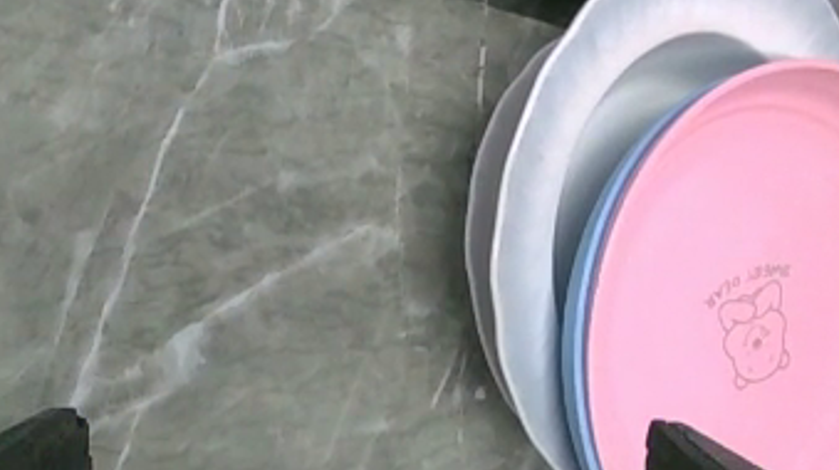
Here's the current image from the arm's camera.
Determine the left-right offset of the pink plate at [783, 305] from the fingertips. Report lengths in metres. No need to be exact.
Right 0.15 m
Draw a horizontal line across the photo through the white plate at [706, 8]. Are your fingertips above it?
No
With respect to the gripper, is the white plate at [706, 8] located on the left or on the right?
Right
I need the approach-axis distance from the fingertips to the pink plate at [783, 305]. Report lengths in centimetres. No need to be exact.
16 cm
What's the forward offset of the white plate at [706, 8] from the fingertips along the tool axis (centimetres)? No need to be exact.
22 cm
